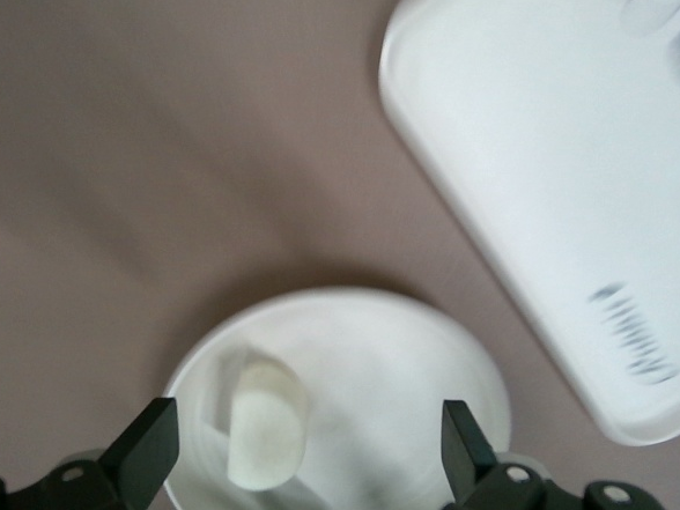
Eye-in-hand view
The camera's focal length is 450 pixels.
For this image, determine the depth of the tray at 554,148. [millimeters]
about 227mm
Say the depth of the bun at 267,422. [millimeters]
about 241mm
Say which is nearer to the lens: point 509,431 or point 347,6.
point 347,6
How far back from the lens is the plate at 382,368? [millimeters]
about 260mm
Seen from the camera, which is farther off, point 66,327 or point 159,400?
point 66,327
